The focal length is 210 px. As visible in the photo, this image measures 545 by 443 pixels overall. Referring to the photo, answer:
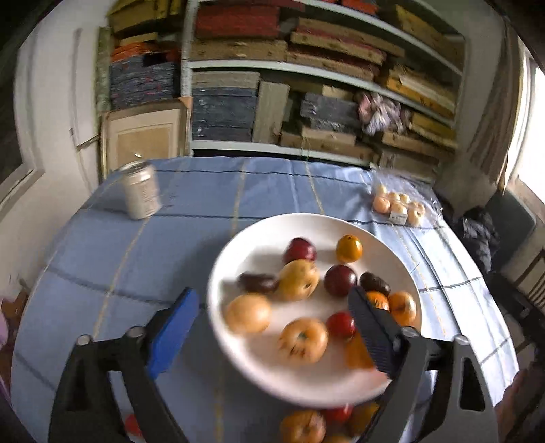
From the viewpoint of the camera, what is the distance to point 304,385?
15.0cm

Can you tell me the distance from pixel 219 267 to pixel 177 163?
382 mm

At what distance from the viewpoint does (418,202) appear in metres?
0.39

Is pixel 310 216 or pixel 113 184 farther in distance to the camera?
pixel 113 184

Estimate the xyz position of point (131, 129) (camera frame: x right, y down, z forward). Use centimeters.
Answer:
(-85.9, -61.7, 93.5)

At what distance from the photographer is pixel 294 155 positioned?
4.128 ft

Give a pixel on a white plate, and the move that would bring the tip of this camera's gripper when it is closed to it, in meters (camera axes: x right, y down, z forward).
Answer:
[245,245], offset (-0.035, -0.018, 0.129)

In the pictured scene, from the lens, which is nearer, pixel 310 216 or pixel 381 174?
pixel 310 216

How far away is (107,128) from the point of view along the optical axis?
2.925 ft

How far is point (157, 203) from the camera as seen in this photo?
12.78 inches

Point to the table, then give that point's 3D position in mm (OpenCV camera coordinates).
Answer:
(102,259), at (-257, 41, 235)

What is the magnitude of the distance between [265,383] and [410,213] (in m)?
0.43

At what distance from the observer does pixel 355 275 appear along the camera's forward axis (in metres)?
0.23

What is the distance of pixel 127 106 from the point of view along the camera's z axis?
931mm

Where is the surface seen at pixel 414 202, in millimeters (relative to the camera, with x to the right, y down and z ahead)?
(321, -68, 397)

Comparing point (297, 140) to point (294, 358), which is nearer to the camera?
point (294, 358)

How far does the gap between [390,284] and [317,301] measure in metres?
0.11

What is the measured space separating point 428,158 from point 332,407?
162.5 cm

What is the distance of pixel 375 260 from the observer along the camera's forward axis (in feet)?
0.92
